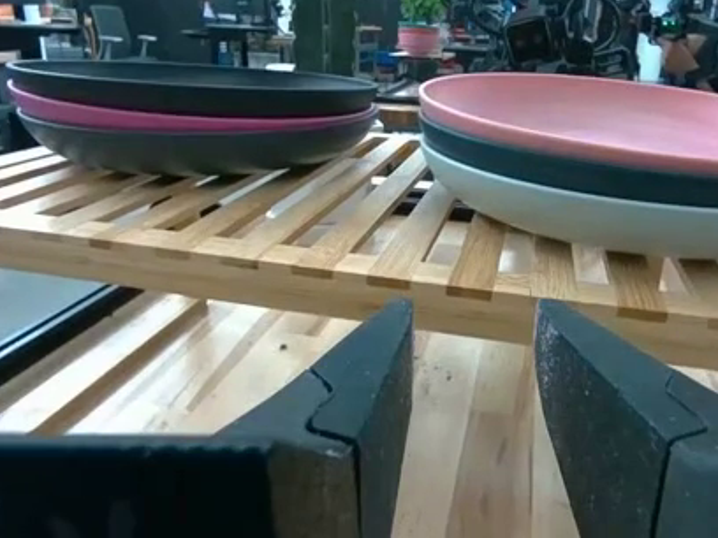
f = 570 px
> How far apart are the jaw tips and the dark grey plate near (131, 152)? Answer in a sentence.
Measured from the fingertips, the dark grey plate near (131, 152) is 18 centimetres away.
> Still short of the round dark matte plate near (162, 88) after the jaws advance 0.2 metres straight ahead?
Nope.
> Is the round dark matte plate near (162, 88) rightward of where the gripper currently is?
Nope.
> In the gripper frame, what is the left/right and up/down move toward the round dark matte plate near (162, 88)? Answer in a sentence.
The alignment correction needed for the round dark matte plate near (162, 88) in the gripper's own frame is 11 centimetres left and 3 centimetres up.
